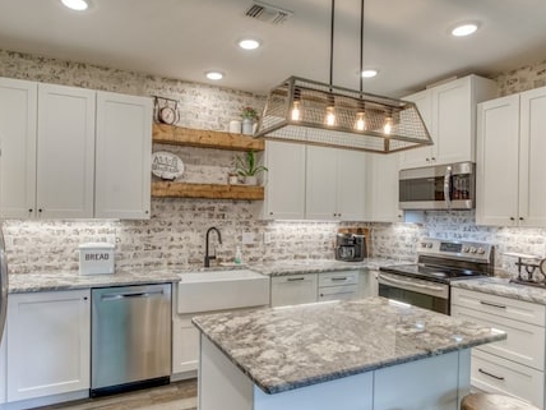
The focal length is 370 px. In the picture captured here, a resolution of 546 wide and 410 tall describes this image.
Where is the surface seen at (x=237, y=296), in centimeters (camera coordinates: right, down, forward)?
(-33, 85, 340)

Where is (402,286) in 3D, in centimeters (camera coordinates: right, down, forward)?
(125, 80, 369)

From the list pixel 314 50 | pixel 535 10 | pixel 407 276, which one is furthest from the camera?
pixel 407 276

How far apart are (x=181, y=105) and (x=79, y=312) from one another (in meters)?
2.18

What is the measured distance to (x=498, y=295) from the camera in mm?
2947

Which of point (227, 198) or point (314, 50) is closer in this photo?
point (314, 50)

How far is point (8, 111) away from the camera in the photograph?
283 cm

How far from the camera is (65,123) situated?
9.98 feet

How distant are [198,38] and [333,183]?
86.8 inches

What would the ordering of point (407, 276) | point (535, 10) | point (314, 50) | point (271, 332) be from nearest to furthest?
point (271, 332) → point (535, 10) → point (314, 50) → point (407, 276)

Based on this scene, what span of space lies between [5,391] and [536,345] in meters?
3.78

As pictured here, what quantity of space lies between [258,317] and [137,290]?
57.1 inches

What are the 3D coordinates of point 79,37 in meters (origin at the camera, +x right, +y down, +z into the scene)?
(-1.48, -1.27, 2.82)

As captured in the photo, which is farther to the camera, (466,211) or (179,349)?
(466,211)

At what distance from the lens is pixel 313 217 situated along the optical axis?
4240 millimetres

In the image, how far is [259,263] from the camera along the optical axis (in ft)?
13.6

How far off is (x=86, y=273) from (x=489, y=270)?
11.9 feet

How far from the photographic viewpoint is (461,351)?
6.24 ft

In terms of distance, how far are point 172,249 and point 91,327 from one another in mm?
1121

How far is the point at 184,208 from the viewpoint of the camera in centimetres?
381

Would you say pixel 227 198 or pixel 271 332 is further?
pixel 227 198

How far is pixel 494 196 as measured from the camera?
337 centimetres

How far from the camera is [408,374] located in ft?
5.68
